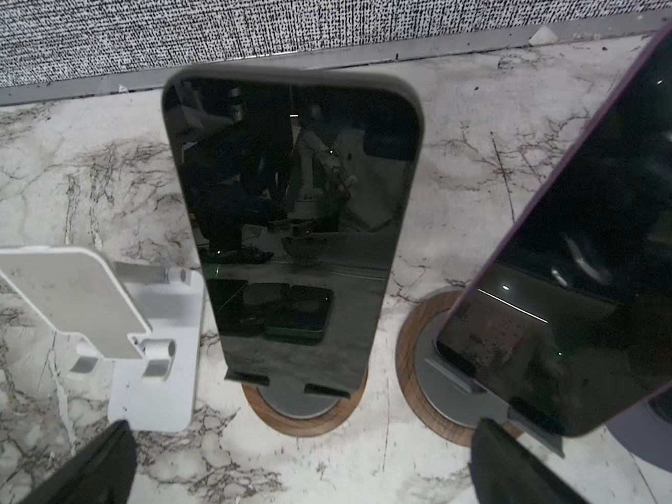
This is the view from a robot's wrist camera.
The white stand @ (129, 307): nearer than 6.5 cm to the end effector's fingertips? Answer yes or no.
No
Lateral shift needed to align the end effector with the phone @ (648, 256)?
Right 11.6 cm
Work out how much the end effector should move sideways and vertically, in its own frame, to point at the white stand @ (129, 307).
Left 8.9 cm and down 2.1 cm
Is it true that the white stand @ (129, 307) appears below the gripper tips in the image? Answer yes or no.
No
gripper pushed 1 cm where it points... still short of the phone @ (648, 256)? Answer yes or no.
Yes
